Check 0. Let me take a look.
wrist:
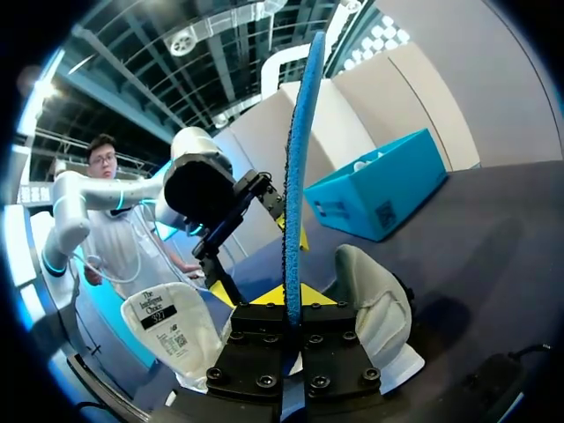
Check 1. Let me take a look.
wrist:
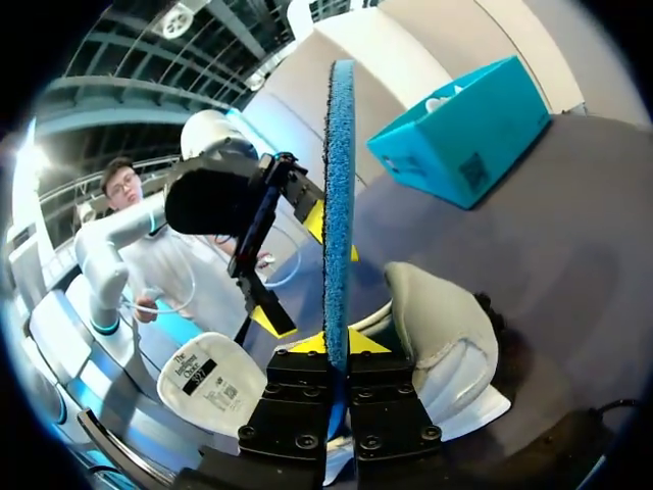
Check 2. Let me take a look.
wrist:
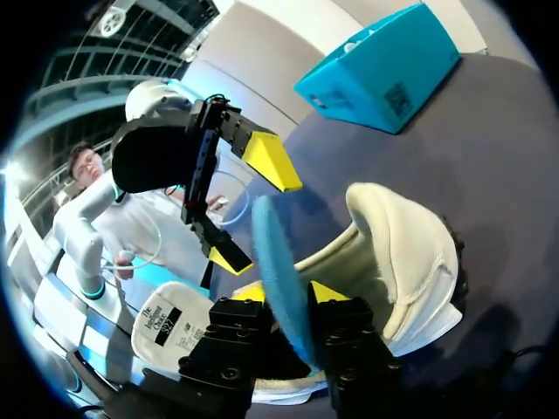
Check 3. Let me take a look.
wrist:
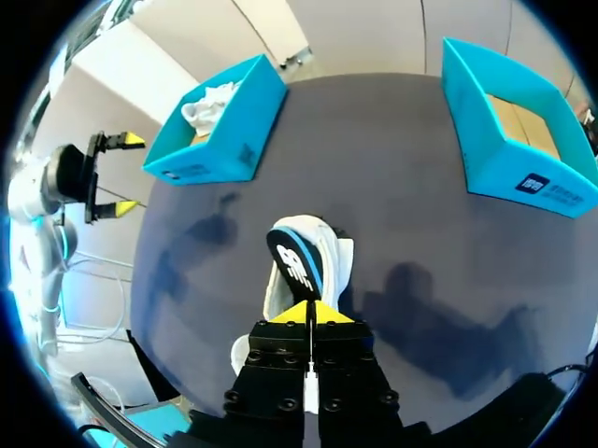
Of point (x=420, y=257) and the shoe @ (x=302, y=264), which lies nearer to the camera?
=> shoe @ (x=302, y=264)
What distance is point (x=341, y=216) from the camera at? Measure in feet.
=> 1.0
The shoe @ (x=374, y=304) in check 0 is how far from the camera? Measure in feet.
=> 0.3
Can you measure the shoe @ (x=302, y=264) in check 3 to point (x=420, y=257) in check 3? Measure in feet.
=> 0.6
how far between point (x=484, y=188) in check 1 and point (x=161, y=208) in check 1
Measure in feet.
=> 2.5
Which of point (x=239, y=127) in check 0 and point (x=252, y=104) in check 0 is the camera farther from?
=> point (x=252, y=104) in check 0
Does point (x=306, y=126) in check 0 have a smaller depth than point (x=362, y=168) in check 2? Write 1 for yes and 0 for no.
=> 1
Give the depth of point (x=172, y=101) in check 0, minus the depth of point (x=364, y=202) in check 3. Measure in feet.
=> 10.4
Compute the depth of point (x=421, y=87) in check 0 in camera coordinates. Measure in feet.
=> 4.5
